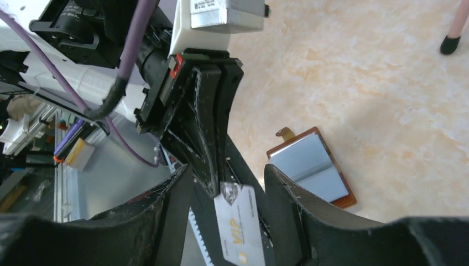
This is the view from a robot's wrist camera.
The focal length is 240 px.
**Where is the thin silvery rectangular credit card at column 235, row 202 left-right relative to the gripper fingers, and how far? Give it in cm. Number only. Count right as positive.**
+0.5

**What distance along the pointing axis separates the jaws from the thin silvery rectangular credit card at column 235, row 202? Give it in cm. Number only.**
1.2

